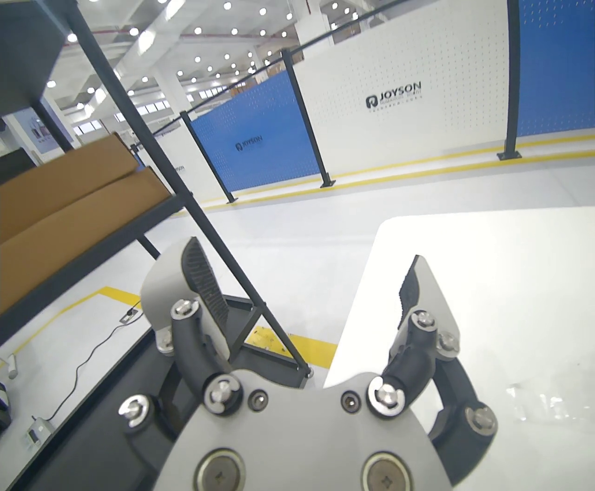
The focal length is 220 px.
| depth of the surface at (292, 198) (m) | 2.3 |
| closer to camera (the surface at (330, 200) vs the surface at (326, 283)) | surface at (326, 283) |
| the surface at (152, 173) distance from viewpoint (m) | 0.4 |
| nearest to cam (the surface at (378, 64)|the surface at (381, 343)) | surface at (381, 343) |
